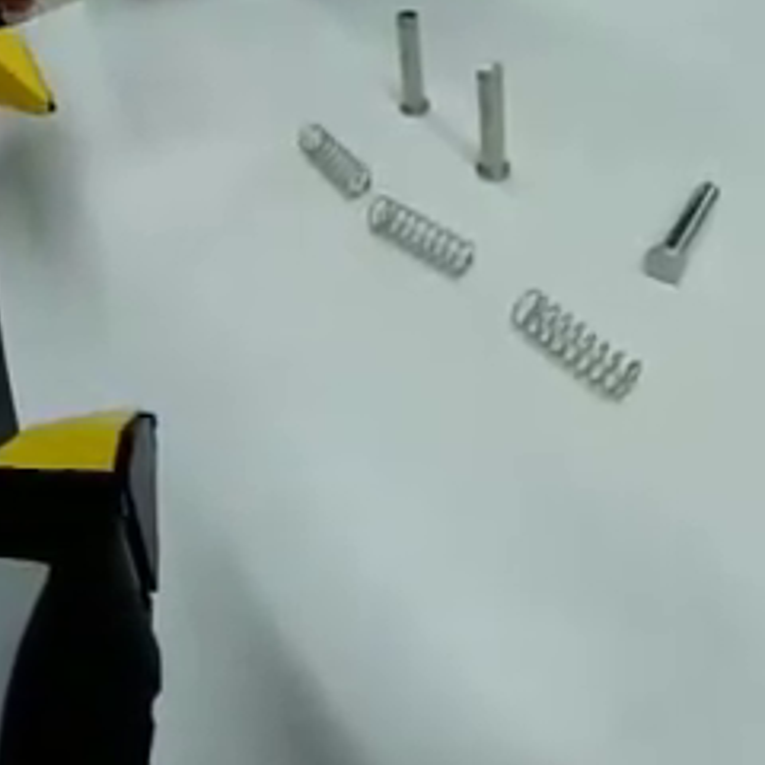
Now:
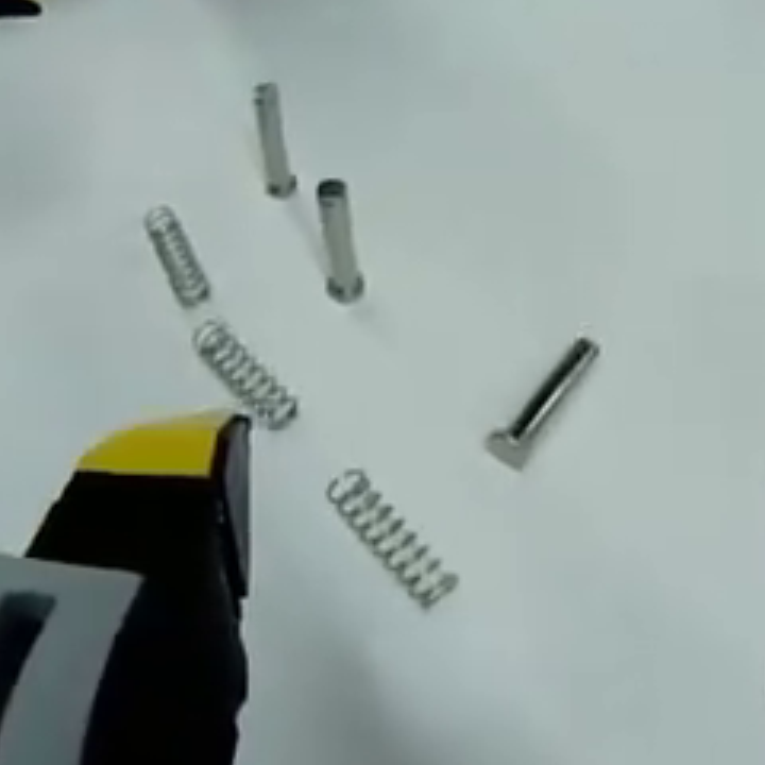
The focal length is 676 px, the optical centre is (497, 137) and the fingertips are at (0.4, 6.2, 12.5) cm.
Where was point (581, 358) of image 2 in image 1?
[706, 196]
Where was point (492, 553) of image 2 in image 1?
[664, 345]
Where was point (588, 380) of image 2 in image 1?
[714, 215]
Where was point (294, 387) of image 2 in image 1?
[465, 243]
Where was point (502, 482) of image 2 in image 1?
[661, 292]
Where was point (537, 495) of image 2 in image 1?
[692, 297]
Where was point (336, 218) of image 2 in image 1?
[492, 97]
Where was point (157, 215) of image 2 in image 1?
[309, 132]
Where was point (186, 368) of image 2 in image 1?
[358, 243]
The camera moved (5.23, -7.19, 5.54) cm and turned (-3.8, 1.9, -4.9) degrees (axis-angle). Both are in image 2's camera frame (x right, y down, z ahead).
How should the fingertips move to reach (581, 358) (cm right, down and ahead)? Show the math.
Match in image 1: (706, 196)
Lens distortion: small
Without the rotation = (706, 196) rotated by (3.8, -1.9, 4.9) degrees = (677, 167)
Parallax in y = 167 − 358 = -191 px
Pixels from centre = 167 − 137 = 30 px
Depth = (focal length × move down − pixels from centre × move ahead) / parallax = (676 × (-7.19) − 30 × 5.54) / (-191) = (-4860.44 − 166.2) / (-191) = -5026.64 / (-191) = 26.3 cm
Right of the camera ≈ 3.4 cm
Down from the camera ≈ 9.0 cm
Offset = (right, down, depth) − fingertips = (3.4, 9.0, 26.3) − (0.4, 6.2, 12.5) = (3.0, 2.8, 13.8) cm
Is that point where the fingertips would close? no
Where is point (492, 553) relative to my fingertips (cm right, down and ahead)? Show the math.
Match in image 1: (664, 345)
Lens distortion: too large to triangulate
Depth by eye ≈ 19.6 cm
Right of the camera ≈ -0.2 cm
Down from the camera ≈ 13.9 cm
Offset = (right, down, depth) − fingertips = (-0.2, 13.9, 19.6) − (0.4, 6.2, 12.5) = (-0.6, 7.7, 7.1) cm
Is that point where the fingertips would close? no
